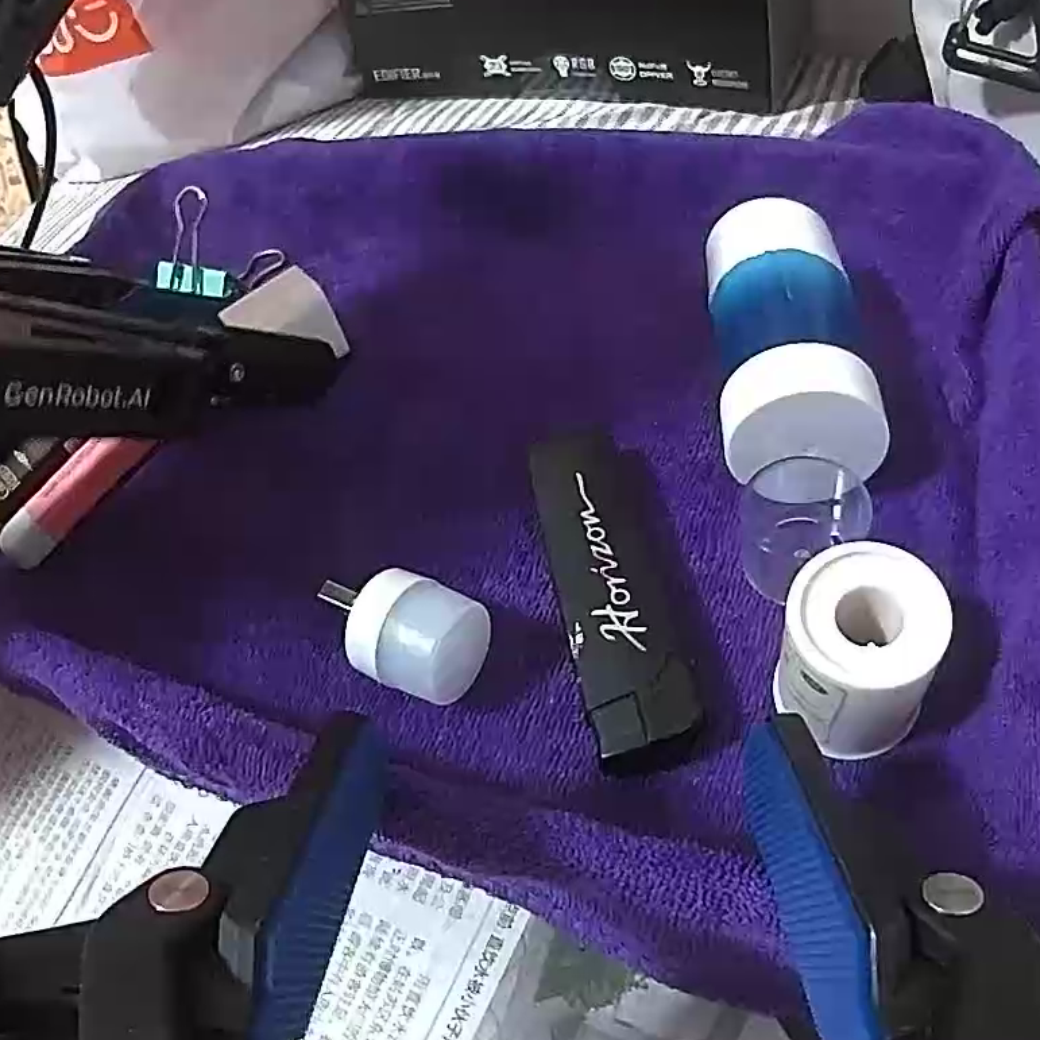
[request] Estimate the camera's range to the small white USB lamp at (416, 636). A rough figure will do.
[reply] The small white USB lamp at (416, 636) sits about 15 cm away.
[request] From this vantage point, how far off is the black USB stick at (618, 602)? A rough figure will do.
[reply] 16 cm from the camera.
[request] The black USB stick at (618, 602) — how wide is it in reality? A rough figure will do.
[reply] Around 2 cm, I'd say.
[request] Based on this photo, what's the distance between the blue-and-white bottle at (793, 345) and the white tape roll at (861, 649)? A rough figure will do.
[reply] 7 cm or so.
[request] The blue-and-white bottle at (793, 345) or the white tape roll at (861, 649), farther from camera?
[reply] I'd go with the blue-and-white bottle.
